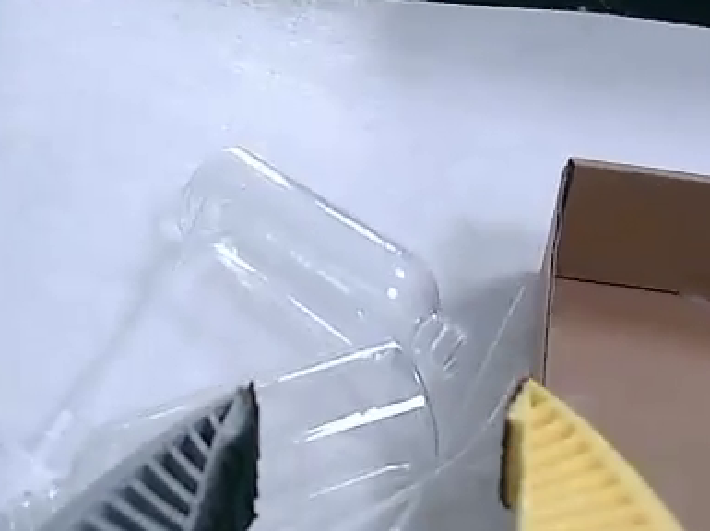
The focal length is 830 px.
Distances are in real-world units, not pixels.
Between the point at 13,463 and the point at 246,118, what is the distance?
187mm

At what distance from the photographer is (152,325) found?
0.28 meters

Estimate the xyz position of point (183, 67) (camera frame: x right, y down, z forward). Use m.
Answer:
(-0.083, -0.096, 0.395)

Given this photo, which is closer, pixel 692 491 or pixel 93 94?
pixel 692 491

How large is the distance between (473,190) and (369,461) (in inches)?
5.24

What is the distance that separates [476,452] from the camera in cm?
25.3

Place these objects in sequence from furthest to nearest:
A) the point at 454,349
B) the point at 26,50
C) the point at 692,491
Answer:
the point at 26,50 → the point at 454,349 → the point at 692,491

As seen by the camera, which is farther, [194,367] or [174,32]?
[174,32]

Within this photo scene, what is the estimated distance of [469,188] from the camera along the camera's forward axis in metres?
0.34

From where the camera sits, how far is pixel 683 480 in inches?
9.69

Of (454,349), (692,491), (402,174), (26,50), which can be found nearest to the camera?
(692,491)

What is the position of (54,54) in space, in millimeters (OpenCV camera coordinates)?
(-147, -103, 399)

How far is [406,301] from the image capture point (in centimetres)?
29.5

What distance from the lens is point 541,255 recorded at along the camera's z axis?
313 mm

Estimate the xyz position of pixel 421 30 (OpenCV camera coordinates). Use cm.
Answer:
(3.4, -12.0, 42.3)

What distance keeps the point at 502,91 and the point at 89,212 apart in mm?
195

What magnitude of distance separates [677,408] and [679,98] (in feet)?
0.59

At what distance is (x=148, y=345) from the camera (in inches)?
10.92

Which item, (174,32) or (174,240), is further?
(174,32)

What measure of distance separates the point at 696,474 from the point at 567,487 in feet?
0.56

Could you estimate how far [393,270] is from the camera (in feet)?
1.00

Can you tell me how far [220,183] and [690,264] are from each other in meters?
0.18

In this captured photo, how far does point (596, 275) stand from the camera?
0.956ft
